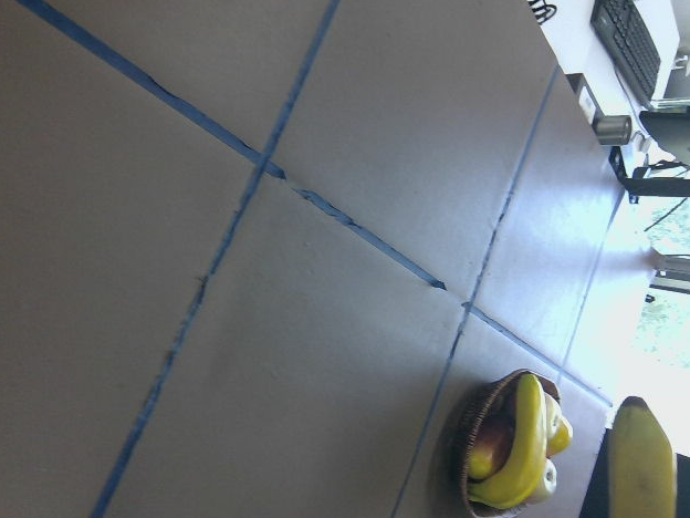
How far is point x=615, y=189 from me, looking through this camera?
1042 mm from the camera.

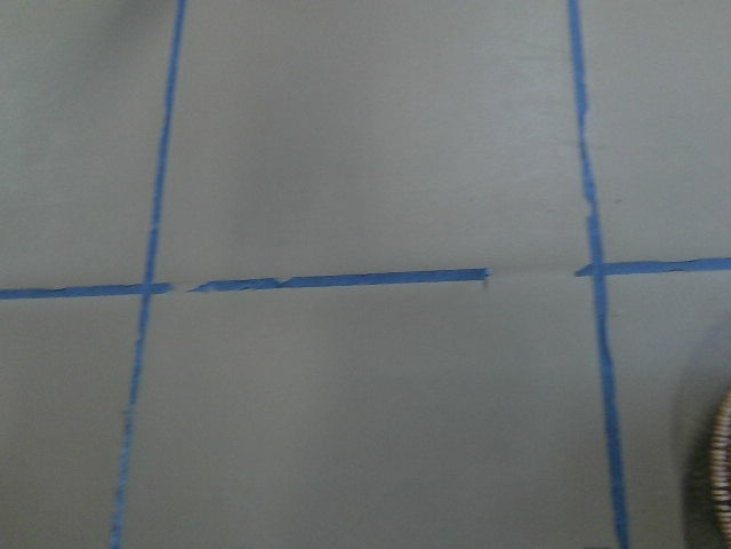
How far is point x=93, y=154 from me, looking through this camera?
540 mm from the camera.

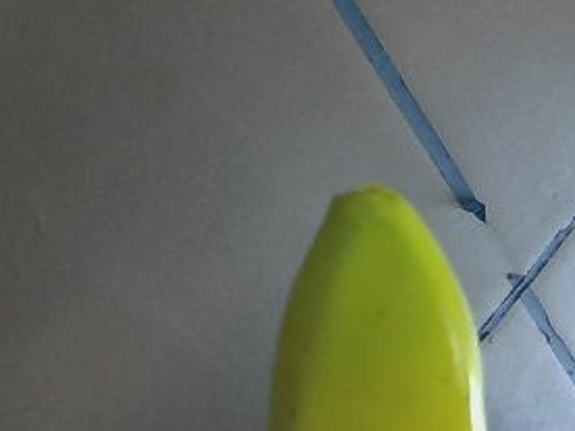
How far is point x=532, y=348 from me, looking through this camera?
641 mm from the camera.

